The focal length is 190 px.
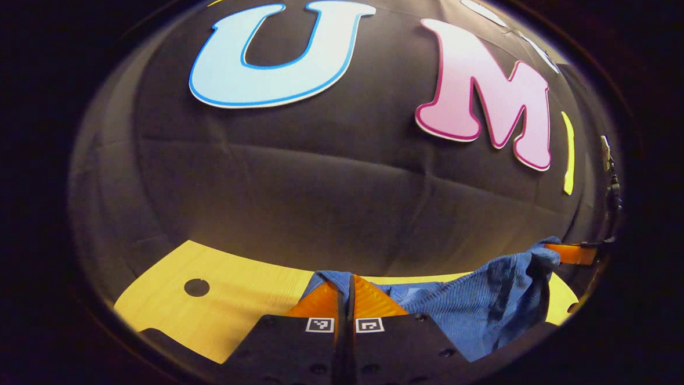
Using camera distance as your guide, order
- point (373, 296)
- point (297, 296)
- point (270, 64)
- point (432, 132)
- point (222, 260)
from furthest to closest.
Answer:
1. point (222, 260)
2. point (297, 296)
3. point (432, 132)
4. point (270, 64)
5. point (373, 296)

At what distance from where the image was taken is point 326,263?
321 mm

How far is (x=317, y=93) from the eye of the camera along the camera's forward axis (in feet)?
0.682

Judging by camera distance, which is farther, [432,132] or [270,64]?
[432,132]

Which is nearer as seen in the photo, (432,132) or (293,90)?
(293,90)

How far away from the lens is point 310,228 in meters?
0.287

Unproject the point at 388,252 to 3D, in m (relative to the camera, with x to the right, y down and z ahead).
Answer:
(0.086, 0.124, 0.316)

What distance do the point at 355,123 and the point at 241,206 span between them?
22.4 cm

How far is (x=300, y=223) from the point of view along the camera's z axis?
0.283 m

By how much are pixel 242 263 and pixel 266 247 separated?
0.316ft

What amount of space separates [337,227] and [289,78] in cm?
26.1

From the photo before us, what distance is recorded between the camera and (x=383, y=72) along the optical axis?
7.85 inches

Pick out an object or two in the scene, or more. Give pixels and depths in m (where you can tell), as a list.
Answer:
- blue garment (473, 313)
- light wooden counter (235, 308): 0.211 m

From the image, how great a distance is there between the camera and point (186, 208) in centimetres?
26.6

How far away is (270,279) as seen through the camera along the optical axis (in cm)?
30.1

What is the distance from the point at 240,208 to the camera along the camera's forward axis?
26.8cm

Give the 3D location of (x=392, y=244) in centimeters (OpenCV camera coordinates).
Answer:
(8.9, 10.4, 30.8)

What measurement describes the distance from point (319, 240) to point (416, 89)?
30.8 centimetres
